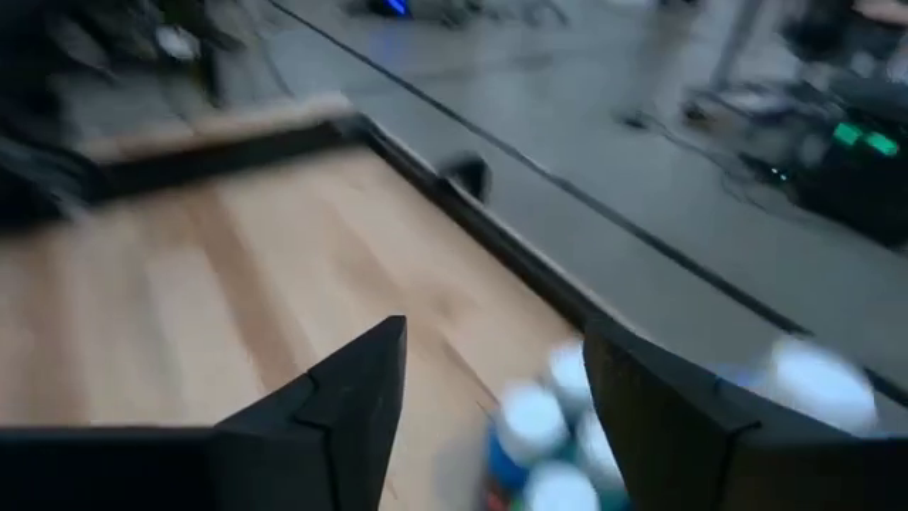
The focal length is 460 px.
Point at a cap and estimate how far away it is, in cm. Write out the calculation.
Location: (536, 422)
Edge pixels: (498, 437), (559, 404)
Apparent size = √((559 - 498)² + (437 - 404)²) = 69 px
Physical size ≈ 3.0 cm
Depth = focal length · physical size / apparent size = 460 · 3.0 / 69 = 20.0 cm
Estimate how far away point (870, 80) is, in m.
2.220
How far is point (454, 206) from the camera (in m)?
0.478
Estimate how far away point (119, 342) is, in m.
0.332
